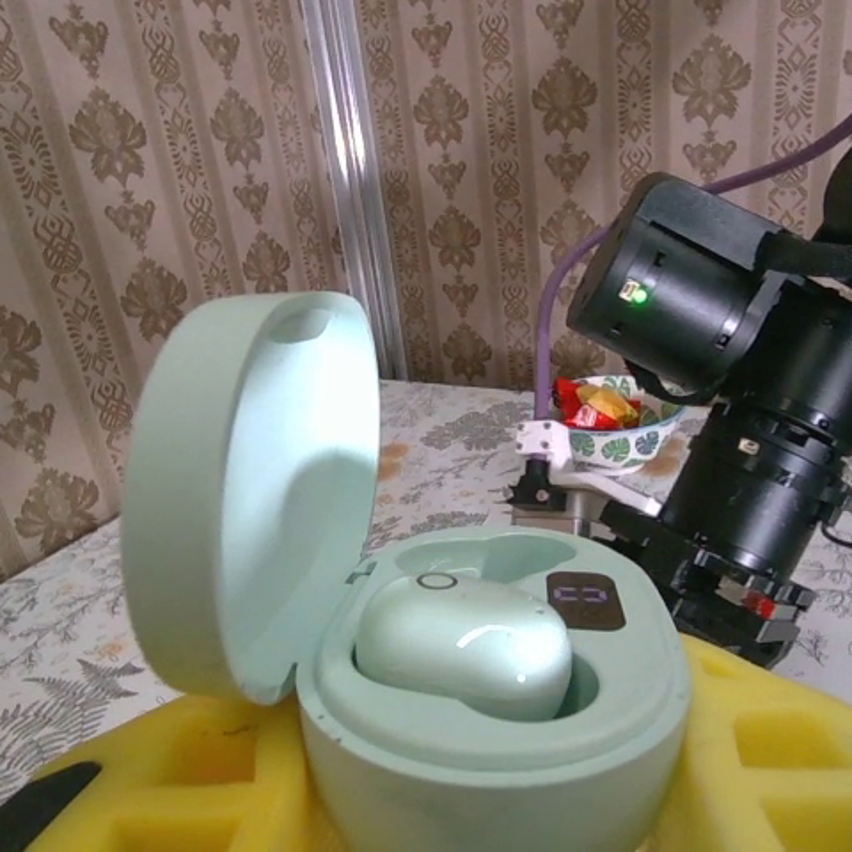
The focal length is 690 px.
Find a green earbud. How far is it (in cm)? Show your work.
Pixel: (464, 650)
Edges: (363, 610), (571, 671)
Size in the image = sqrt((571 - 363)^2 + (671 - 610)^2) = 217 px
Actual size: about 2.1 cm
Distance = focal length * actual size / size in the image = 690 * 2.1 / 217 = 6.7 cm
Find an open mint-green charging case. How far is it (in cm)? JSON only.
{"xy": [481, 769], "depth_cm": 5.3}
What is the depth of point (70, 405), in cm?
55.0
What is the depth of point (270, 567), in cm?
7.8
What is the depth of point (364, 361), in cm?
9.8
